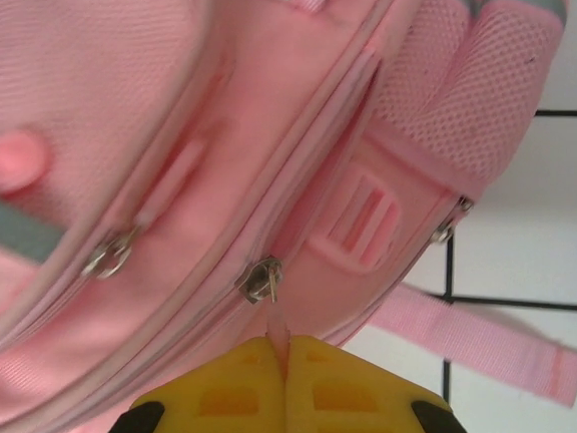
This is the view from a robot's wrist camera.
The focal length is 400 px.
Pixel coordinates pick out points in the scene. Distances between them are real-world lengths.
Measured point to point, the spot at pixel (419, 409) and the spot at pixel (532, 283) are 175 millimetres apart.
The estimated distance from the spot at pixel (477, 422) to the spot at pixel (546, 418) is 32 millimetres.
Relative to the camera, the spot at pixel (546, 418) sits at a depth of 196 millimetres.
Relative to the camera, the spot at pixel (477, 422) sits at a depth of 199 millimetres.
